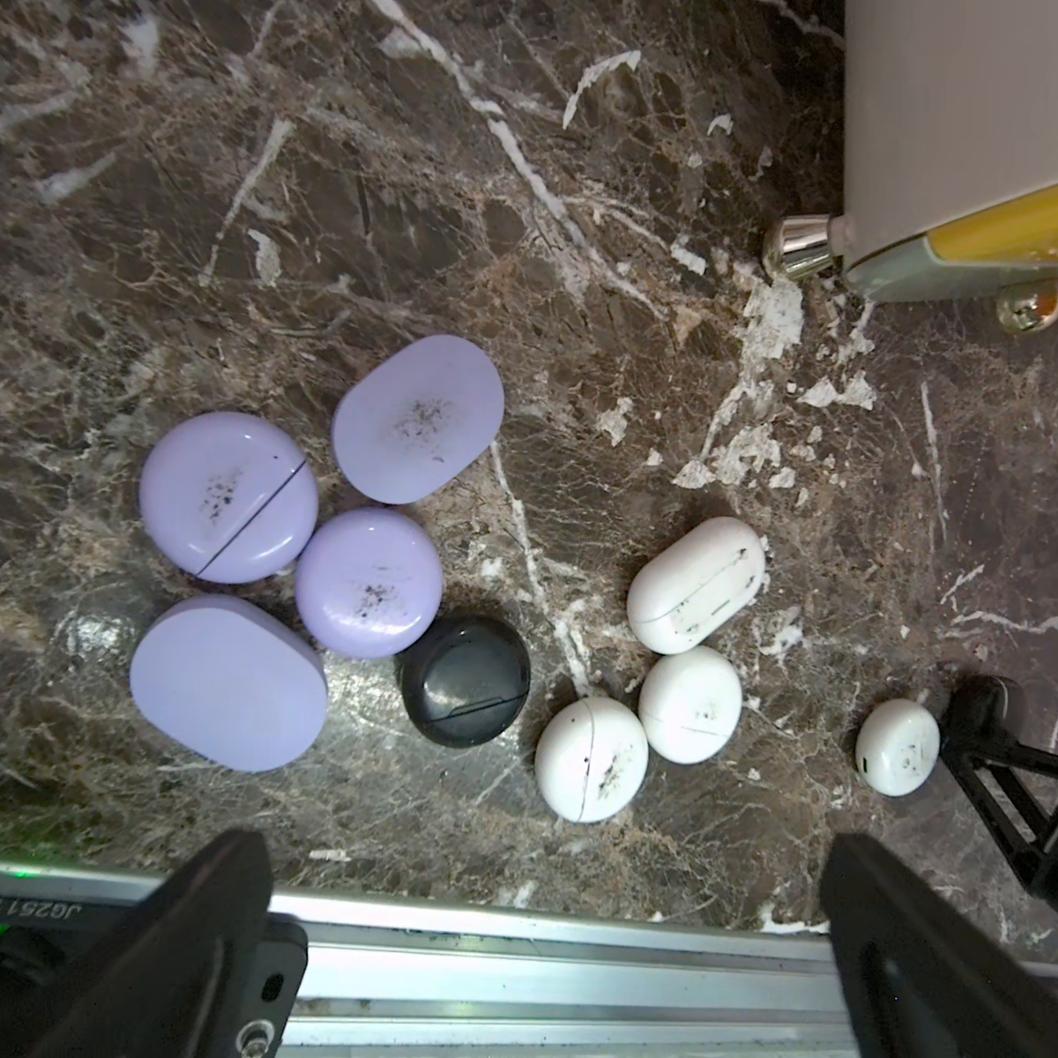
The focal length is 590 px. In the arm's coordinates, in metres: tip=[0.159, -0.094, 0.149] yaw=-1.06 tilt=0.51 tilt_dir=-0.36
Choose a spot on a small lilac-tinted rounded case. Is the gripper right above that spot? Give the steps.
Small lilac-tinted rounded case: pixel (366, 578)
Going straight down, the gripper lands at: (406, 634)
Gap right in the picture: about -0.013 m
Gap up in the picture: about 0.020 m
Picture right, in the arm's axes = (cos(yaw), sin(yaw)) = (cos(-1.06), sin(-1.06)) = (0.489, -0.872)
Picture up, in the arm's axes = (-sin(yaw), cos(yaw)) = (0.872, 0.489)
Move = gap right * picture right + gap up * picture up = -0.013 * (0.489, -0.872) + 0.020 * (0.872, 0.489) = (0.011, 0.021) m
New position = tip + move = (0.159, -0.094) + (0.011, 0.021) = (0.170, -0.073) m
Distance to move = sqrt(0.011^2 + 0.021^2) = 0.024 m
Lined up (within 0.02 m)? 0.024 >= 0.02, so no
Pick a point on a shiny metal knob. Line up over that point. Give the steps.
Shiny metal knob: pixel (1031, 302)
Going straight down, the gripper lands at: (406, 634)
Gap right in the picture: about 0.235 m
Gap up in the picture: about 0.111 m
Picture right, in the arm's axes = (cos(yaw), sin(yaw)) = (cos(-1.06), sin(-1.06)) = (0.489, -0.872)
Picture up, in the arm's axes = (-sin(yaw), cos(yaw)) = (0.872, 0.489)
Move = gap right * picture right + gap up * picture up = 0.235 * (0.489, -0.872) + 0.111 * (0.872, 0.489) = (0.212, -0.151) m
New position = tip + move = (0.159, -0.094) + (0.212, -0.151) = (0.371, -0.245) m
Distance to move = sqrt(0.212^2 + (-0.151)^2) = 0.260 m
Lined up before moving (within 0.02 m)? 0.260 >= 0.02, so no
